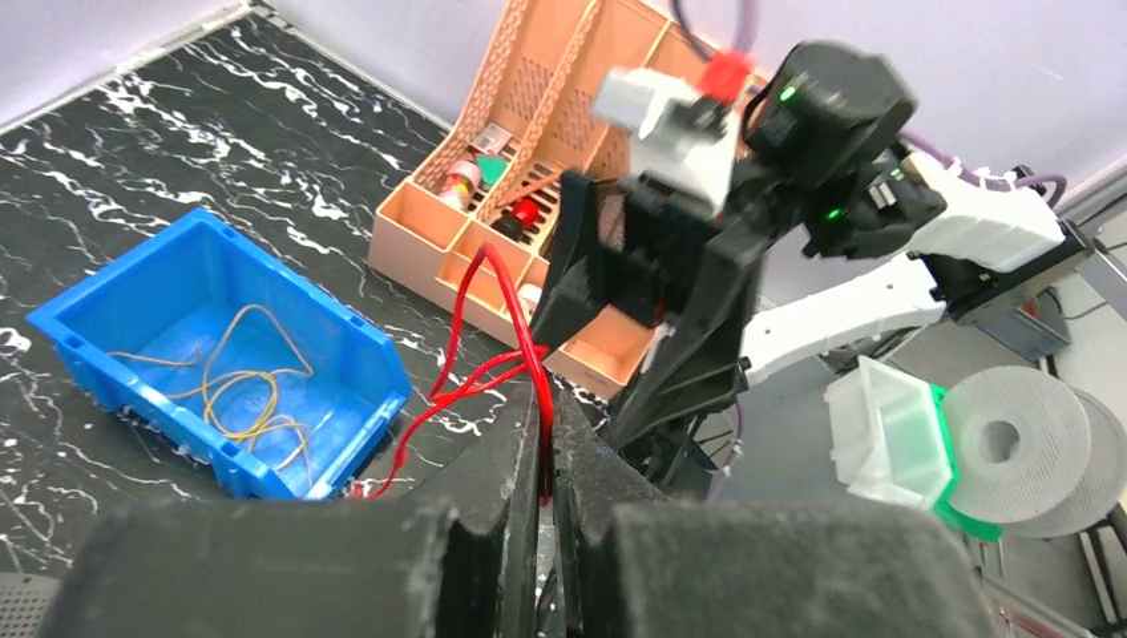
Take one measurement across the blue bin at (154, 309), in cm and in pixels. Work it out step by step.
Actual span: about 24.9 cm
Opposite edges: (99, 271), (367, 455)
Span in the image = sqrt((367 - 99)^2 + (455 - 271)^2) = 325 px
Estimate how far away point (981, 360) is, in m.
2.467
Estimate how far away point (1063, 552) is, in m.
1.995
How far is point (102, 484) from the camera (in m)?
0.457
